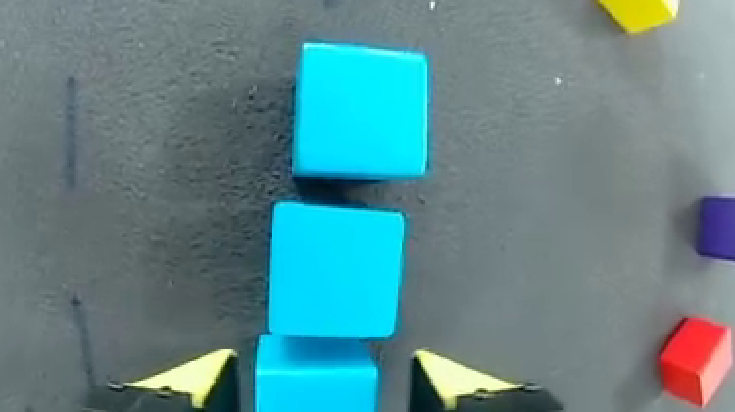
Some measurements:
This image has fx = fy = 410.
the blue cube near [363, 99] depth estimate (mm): 92
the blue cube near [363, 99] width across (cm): 3.0
